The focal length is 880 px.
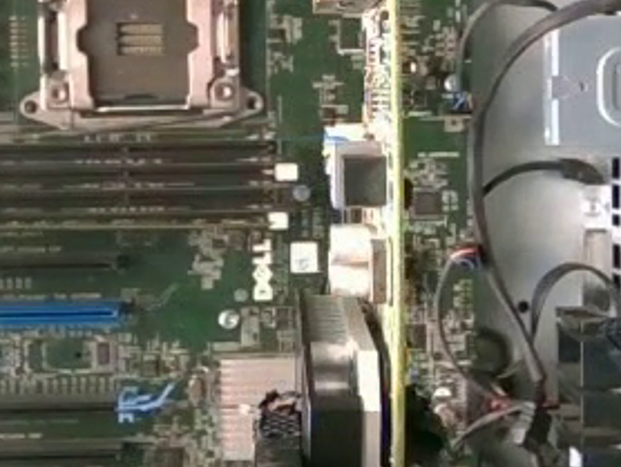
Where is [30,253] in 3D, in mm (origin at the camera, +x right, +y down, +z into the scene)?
(-119, 8, 375)

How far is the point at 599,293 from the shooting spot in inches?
15.69

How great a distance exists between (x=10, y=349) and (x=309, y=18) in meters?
0.19

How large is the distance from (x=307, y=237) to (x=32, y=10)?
0.15 metres

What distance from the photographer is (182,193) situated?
1.226 feet

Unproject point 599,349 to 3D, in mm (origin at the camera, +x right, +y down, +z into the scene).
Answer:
(102, 41, 313)

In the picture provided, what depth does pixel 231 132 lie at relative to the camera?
37.5cm

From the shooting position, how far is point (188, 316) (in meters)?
0.38

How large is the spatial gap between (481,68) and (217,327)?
161 millimetres

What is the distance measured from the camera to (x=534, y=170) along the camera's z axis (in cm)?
39.4

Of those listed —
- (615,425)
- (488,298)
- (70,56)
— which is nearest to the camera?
(615,425)

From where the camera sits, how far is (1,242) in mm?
375

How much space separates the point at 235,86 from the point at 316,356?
0.25 meters

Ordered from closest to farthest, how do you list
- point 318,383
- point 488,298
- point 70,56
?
point 318,383
point 70,56
point 488,298

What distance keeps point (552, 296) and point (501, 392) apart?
5.0cm

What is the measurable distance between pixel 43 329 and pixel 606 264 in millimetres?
251

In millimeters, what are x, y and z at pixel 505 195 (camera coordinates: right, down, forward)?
(88, -17, 395)

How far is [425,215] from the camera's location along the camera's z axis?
1.255 feet

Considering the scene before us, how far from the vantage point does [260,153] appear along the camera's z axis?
37.3 centimetres

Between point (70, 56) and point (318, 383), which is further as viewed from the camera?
point (70, 56)

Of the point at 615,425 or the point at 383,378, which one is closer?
the point at 383,378

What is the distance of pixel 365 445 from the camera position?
12.7cm

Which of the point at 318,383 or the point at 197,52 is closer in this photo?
the point at 318,383
